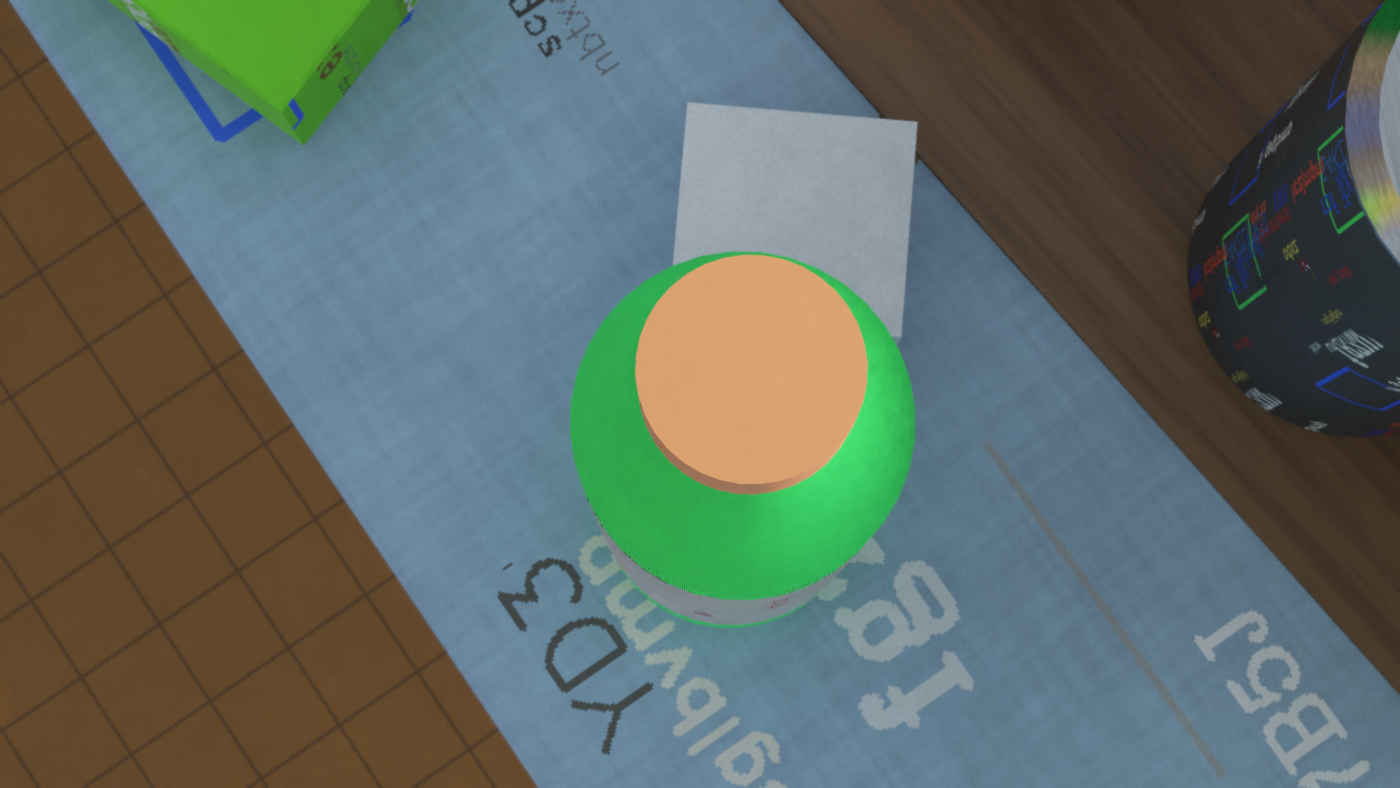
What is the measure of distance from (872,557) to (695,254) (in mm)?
71

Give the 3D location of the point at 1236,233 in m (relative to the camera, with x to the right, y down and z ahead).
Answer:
(0.098, -0.029, 0.424)

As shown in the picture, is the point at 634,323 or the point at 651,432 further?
the point at 634,323

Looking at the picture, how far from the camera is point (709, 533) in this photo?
0.331 metres

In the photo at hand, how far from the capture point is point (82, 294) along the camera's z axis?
4.213ft

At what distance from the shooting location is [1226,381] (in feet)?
1.534

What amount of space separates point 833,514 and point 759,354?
0.136 ft

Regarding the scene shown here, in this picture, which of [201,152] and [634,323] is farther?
[201,152]

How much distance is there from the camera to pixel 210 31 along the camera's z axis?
1.479 ft

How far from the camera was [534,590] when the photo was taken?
0.463 meters

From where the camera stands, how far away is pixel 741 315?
0.301 m

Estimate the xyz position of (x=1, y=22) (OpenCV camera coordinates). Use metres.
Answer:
(-0.392, -0.209, 1.306)

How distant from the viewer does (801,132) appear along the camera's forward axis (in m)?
0.452

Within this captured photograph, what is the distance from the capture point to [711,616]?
42.1cm

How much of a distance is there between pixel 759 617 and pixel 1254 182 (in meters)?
0.118

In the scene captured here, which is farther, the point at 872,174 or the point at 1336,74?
the point at 872,174

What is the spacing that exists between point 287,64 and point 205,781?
862 mm
